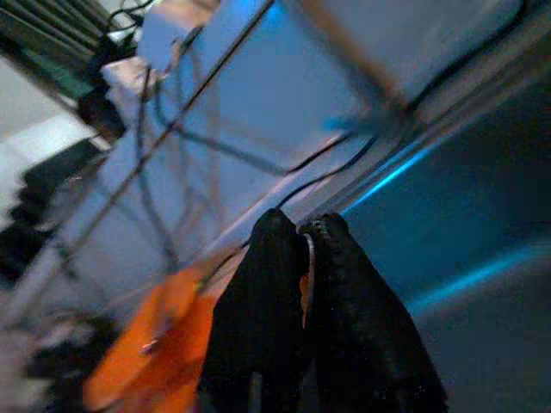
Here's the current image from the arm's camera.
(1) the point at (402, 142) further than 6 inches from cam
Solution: yep
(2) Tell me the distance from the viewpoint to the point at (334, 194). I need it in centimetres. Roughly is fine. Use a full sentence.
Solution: The camera is separated from the point at (334, 194) by 41 centimetres.
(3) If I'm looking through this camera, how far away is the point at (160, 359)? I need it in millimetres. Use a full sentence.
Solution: In camera coordinates, the point at (160, 359) has a depth of 367 millimetres.
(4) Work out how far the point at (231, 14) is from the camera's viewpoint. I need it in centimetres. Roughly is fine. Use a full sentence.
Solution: The point at (231, 14) appears at a camera distance of 35 centimetres.
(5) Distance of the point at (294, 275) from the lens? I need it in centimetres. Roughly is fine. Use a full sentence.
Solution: The estimated depth of the point at (294, 275) from the camera is 7 centimetres.
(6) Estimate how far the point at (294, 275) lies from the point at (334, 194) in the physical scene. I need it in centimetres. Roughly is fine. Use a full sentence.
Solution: Going straight from the point at (334, 194) to the point at (294, 275) covers 34 centimetres.
